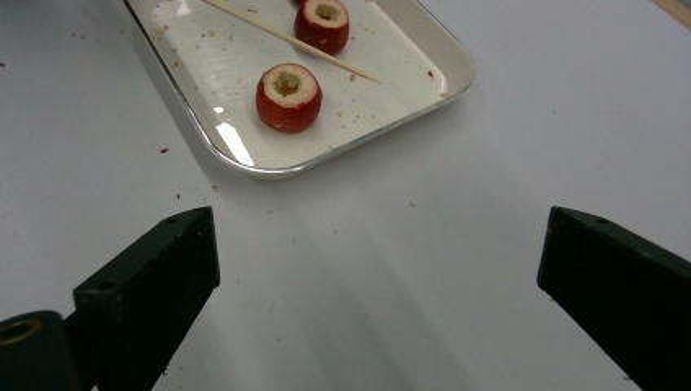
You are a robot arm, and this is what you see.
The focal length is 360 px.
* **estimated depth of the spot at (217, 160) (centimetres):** 16.0
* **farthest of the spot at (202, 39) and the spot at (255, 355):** spot at (202, 39)
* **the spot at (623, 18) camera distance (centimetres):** 28.6
